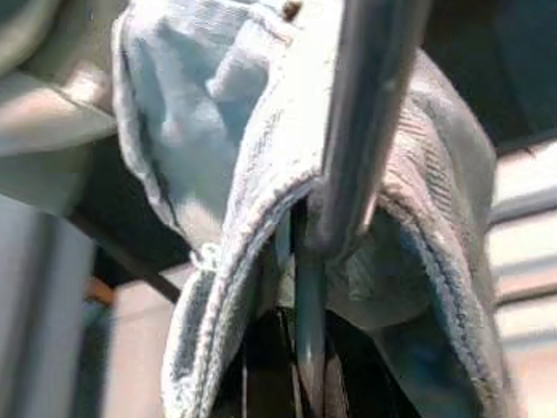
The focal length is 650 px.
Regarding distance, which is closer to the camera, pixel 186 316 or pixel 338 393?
pixel 338 393

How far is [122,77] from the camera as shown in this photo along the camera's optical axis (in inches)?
7.53

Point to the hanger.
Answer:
[376,60]

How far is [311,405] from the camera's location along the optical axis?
77 millimetres

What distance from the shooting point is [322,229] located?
78 millimetres

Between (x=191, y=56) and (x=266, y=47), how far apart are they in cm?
2.7

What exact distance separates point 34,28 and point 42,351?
63.6cm

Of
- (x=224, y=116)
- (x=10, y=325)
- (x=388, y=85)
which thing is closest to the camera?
(x=388, y=85)

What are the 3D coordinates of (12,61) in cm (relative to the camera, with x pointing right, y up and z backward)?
(-17.0, 9.4, -40.4)

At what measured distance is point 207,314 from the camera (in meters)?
0.087

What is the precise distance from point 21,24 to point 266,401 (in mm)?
396

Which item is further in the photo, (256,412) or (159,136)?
(159,136)

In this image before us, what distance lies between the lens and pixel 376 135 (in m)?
0.062

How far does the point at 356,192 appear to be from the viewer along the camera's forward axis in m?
0.070

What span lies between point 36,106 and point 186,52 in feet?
0.906

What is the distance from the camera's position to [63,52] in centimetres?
42.0

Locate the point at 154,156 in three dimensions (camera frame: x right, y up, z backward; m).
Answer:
(-0.040, 0.017, -0.205)

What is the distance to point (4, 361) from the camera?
832 mm
